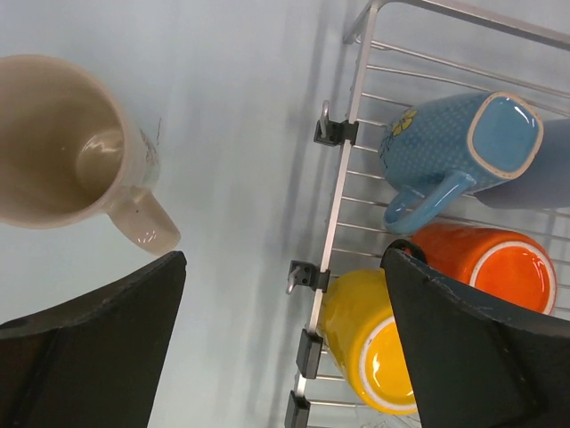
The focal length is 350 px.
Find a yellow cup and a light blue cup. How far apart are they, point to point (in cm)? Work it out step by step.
Yellow cup: at (357, 325), depth ~ 23.4 cm
Light blue cup: at (468, 143), depth ~ 21.5 cm
Offset in the image plane ~ 13.5 cm
Depth offset = 23.4 - 21.5 = 1.9 cm
Straight-line distance = sqrt(offset in the image plane**2 + depth offset**2) = sqrt(13.5**2 + 1.9**2) = 13.6 cm
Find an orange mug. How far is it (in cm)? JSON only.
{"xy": [503, 263], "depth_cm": 24.6}
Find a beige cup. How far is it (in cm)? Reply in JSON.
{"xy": [77, 160], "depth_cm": 30.0}
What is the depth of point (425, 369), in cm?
10.7
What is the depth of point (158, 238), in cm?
21.3
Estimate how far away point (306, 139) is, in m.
0.344
